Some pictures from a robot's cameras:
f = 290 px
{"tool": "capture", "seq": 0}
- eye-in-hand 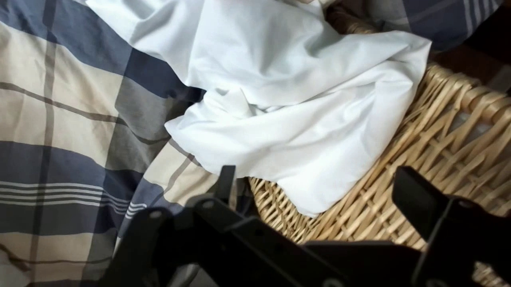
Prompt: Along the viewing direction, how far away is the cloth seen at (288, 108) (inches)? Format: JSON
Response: {"answer_in": 11.1}

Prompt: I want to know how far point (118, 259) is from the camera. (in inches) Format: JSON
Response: {"answer_in": 3.4}

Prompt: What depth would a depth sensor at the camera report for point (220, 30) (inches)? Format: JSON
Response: {"answer_in": 9.7}

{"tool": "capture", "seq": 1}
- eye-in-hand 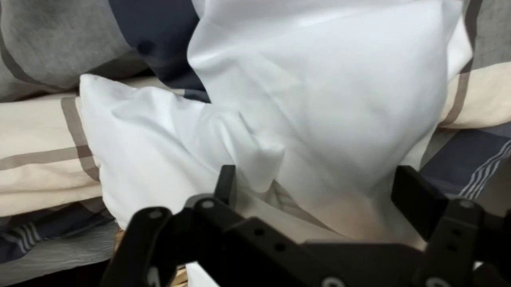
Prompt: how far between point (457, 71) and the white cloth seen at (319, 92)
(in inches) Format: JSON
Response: {"answer_in": 2.8}

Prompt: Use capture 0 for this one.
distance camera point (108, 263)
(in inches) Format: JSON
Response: {"answer_in": 21.6}

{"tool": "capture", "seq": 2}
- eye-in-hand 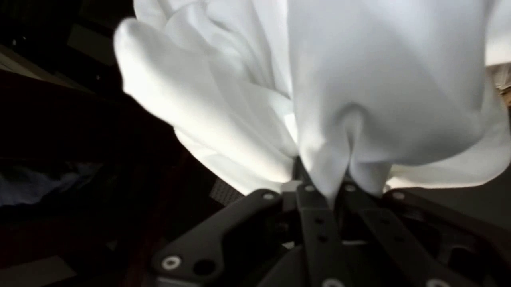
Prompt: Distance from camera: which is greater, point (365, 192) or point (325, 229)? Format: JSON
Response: {"answer": "point (365, 192)"}

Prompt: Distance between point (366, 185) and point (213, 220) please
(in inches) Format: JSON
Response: {"answer_in": 2.7}

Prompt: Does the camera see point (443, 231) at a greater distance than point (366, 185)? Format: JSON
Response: {"answer": false}

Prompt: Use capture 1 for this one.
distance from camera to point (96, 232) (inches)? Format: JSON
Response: {"answer_in": 18.7}

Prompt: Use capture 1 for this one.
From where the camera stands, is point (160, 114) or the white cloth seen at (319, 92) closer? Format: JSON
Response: {"answer": "white cloth seen at (319, 92)"}

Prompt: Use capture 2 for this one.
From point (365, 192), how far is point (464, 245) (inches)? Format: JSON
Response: {"answer_in": 1.5}

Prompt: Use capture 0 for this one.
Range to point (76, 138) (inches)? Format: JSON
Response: {"answer_in": 15.2}

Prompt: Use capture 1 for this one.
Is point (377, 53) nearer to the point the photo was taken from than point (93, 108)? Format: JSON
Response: {"answer": true}

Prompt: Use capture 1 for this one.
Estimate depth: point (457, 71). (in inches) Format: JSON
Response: {"answer_in": 5.7}

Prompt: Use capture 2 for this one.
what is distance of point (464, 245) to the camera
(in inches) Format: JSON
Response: {"answer_in": 3.9}

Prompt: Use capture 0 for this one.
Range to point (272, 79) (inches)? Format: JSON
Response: {"answer_in": 9.9}

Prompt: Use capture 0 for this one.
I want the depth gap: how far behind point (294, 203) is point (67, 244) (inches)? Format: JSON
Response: {"answer_in": 4.2}

